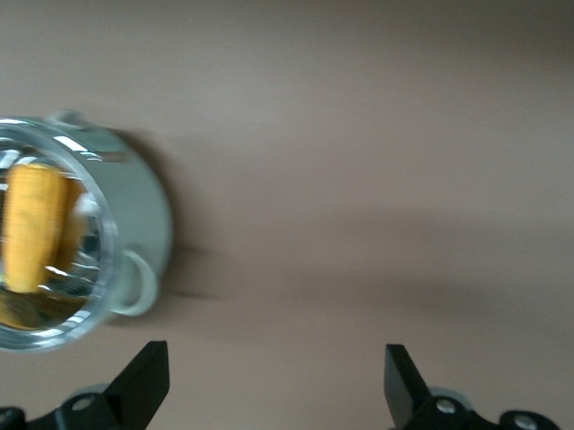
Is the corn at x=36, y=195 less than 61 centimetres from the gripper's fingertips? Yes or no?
Yes.
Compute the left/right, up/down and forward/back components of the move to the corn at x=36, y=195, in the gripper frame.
Left by 27.3 centimetres, up by 5.8 centimetres and forward by 23.6 centimetres.
